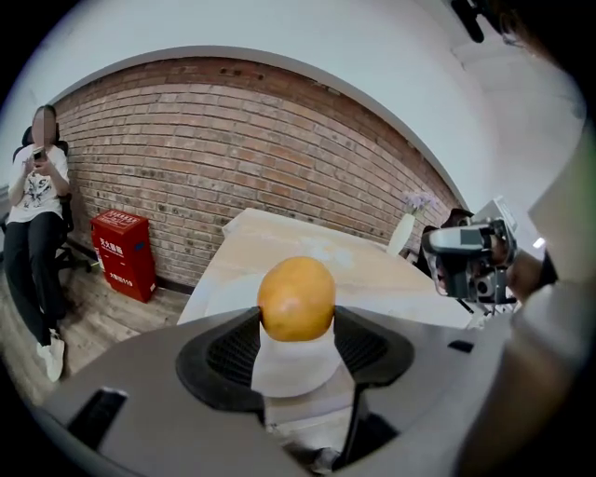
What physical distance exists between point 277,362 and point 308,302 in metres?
0.08

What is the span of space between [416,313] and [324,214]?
656 millimetres

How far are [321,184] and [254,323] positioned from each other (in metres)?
0.75

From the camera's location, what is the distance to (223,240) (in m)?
0.75

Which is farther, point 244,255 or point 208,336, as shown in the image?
point 244,255

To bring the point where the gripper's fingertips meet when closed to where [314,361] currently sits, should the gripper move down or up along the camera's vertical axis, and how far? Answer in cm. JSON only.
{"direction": "down", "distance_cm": 7.0}

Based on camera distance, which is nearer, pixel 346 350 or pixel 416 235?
pixel 346 350

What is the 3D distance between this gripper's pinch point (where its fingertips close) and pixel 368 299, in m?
0.20

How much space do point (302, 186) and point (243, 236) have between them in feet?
1.62

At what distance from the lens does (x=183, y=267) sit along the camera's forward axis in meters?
0.78

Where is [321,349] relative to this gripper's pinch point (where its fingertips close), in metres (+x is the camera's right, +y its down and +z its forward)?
(0.018, 0.067, 0.017)

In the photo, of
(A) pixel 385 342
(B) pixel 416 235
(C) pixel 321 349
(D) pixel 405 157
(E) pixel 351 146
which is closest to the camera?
(A) pixel 385 342

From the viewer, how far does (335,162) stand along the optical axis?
690mm

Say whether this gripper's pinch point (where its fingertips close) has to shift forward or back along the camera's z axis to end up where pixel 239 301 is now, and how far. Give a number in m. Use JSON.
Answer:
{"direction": "forward", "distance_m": 0.048}

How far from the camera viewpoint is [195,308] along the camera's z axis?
12.8 cm

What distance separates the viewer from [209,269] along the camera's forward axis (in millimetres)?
191

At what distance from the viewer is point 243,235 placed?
0.33 meters

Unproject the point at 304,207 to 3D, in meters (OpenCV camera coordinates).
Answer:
(0.040, -0.169, 0.764)

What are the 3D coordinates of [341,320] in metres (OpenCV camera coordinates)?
(0.029, 0.054, 0.083)

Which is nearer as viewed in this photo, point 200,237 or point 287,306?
point 287,306

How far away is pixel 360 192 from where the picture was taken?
0.79 metres

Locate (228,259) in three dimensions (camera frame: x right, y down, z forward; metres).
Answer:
(-0.120, 0.038, 0.230)

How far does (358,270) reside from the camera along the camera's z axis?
0.35 meters

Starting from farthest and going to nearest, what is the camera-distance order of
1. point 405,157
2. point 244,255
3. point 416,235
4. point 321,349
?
point 416,235, point 405,157, point 244,255, point 321,349

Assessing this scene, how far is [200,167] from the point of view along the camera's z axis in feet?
1.87

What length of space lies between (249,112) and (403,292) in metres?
0.92

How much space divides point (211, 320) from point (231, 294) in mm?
110
